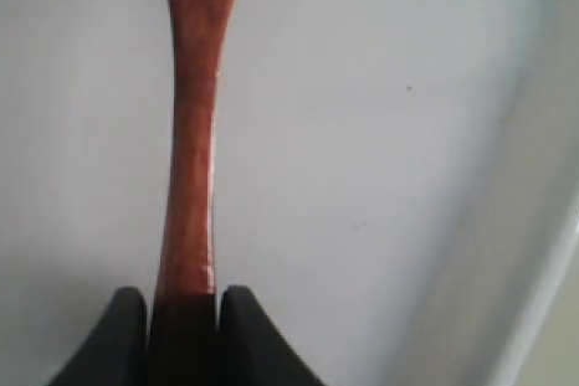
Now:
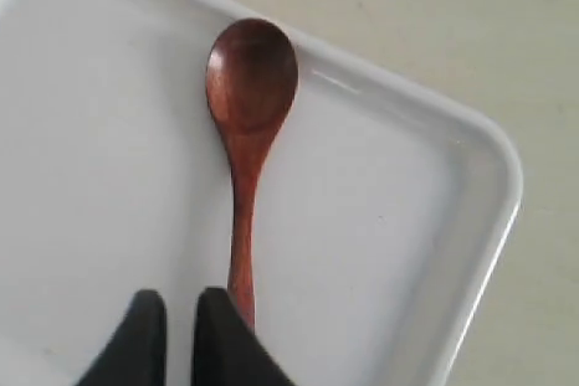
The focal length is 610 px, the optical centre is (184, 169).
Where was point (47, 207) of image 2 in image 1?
out of view
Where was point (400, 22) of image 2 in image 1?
out of view
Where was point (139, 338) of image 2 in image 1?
on the gripper
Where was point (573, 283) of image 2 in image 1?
out of view
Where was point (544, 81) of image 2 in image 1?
out of view
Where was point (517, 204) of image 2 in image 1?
out of view
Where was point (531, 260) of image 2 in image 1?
out of view
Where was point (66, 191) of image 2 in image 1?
out of view
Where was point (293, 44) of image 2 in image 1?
out of view
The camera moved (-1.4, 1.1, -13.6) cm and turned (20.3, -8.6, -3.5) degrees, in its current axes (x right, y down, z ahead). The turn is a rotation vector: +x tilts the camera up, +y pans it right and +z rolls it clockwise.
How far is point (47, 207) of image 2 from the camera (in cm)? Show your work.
In image 1: out of view, so can't triangulate
Depth by eye ≈ 27.3 cm
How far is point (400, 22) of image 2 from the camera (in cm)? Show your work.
In image 1: out of view, so can't triangulate
Depth by eye ≈ 28.8 cm
